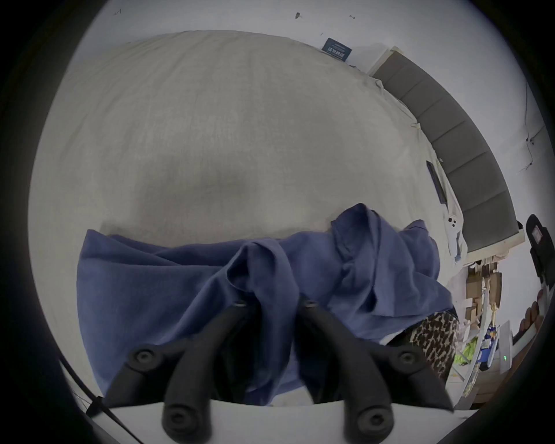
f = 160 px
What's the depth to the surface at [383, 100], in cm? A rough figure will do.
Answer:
44 cm.
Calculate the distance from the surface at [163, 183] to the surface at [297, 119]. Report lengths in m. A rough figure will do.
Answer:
0.19 m.
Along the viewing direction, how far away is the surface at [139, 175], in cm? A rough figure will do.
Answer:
11 cm.
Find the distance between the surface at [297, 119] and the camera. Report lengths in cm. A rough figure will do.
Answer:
21 cm.
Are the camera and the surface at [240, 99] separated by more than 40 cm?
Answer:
No.
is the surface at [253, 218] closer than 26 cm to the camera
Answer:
Yes.
